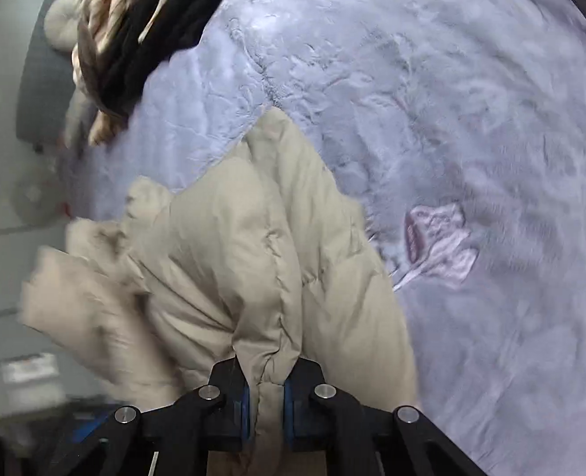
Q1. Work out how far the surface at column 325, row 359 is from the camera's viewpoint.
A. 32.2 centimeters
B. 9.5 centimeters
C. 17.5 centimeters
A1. B. 9.5 centimeters

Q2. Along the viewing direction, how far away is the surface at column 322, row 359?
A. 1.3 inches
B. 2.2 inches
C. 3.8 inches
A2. C. 3.8 inches

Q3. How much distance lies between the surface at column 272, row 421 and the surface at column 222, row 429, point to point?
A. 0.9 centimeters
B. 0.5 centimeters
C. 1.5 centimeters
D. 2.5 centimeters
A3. D. 2.5 centimeters

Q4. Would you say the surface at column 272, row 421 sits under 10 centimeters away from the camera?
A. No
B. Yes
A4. B. Yes

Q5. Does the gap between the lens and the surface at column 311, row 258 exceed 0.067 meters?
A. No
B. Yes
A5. B. Yes

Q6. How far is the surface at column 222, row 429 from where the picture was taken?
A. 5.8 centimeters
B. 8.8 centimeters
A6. A. 5.8 centimeters

